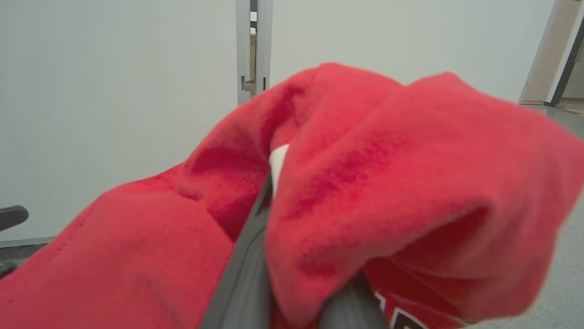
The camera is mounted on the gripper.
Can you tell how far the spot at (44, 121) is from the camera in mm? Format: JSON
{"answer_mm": 589}
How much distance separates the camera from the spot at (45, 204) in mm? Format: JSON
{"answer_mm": 669}
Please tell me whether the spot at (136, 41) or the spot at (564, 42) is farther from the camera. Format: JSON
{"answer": "spot at (564, 42)"}
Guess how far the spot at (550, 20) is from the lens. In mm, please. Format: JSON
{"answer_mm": 854}
